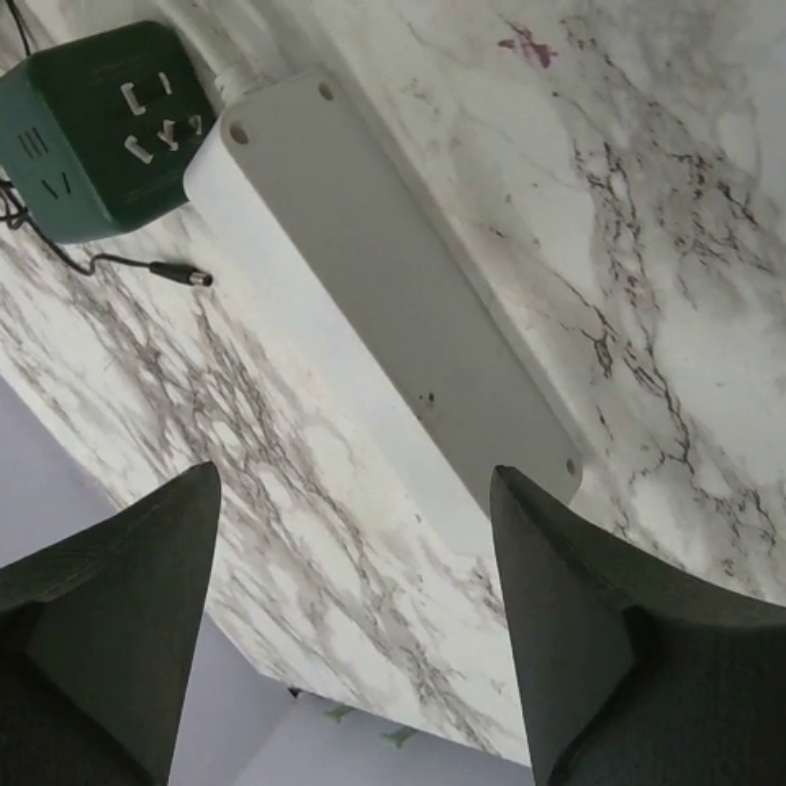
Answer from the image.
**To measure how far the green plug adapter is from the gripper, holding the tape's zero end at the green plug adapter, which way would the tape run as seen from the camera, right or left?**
Right

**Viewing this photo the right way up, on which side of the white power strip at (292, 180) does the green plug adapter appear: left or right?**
Left

